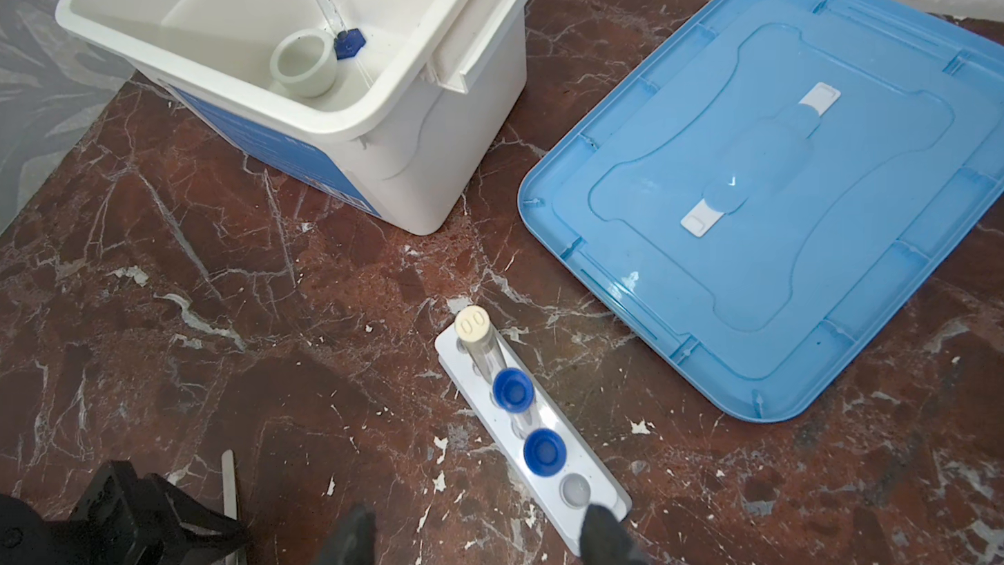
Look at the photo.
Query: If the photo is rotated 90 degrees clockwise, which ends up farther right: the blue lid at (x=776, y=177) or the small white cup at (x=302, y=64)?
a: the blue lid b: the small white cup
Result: b
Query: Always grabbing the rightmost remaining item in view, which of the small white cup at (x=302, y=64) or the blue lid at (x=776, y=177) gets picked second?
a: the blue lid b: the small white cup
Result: b
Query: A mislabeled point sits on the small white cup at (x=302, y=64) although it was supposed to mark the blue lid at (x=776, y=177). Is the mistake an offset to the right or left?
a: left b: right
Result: a
